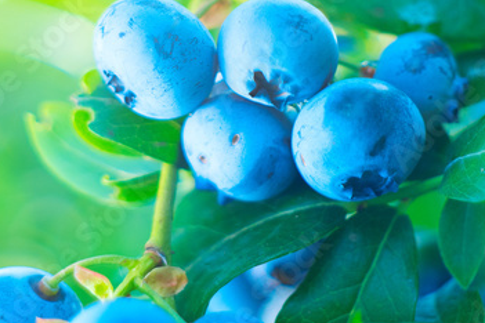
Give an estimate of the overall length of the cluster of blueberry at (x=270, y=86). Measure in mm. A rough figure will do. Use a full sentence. At full length, the cluster of blueberry at (x=270, y=86) measures close to 40 mm.
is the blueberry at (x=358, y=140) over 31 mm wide no
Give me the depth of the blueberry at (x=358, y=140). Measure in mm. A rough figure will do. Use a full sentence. Measured from the camera, the blueberry at (x=358, y=140) is 138 mm away.
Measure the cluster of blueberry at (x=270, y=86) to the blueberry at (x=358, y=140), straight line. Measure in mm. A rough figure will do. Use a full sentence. Measured point to point, the cluster of blueberry at (x=270, y=86) and the blueberry at (x=358, y=140) are 12 mm apart.
